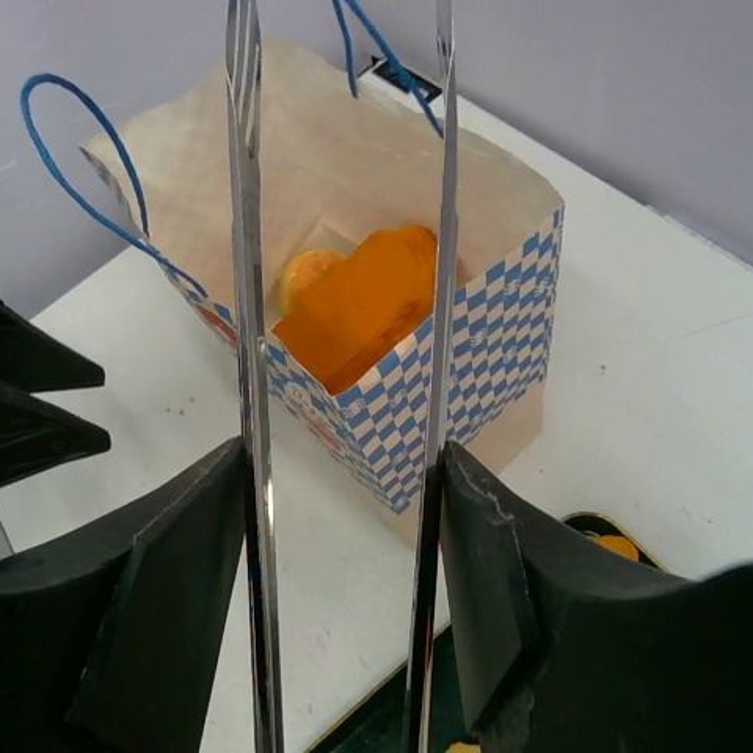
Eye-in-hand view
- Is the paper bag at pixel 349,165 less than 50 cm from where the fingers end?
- yes
